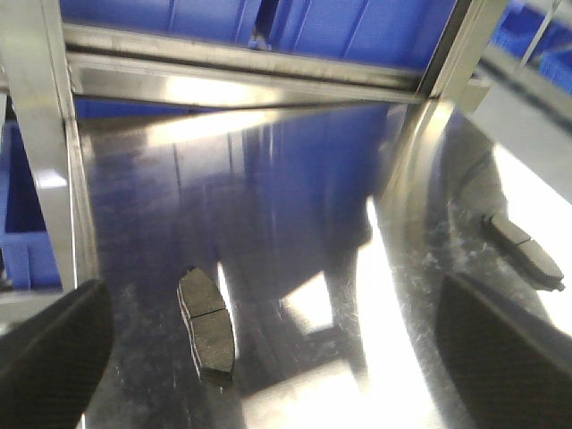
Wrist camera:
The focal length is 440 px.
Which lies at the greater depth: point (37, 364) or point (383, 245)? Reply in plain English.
Point (383, 245) is further away.
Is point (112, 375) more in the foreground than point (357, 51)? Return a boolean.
True
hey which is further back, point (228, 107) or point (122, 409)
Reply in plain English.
Point (228, 107), I'd say.
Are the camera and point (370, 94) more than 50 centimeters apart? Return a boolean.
True
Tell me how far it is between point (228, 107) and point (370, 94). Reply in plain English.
About 24.0 centimeters.
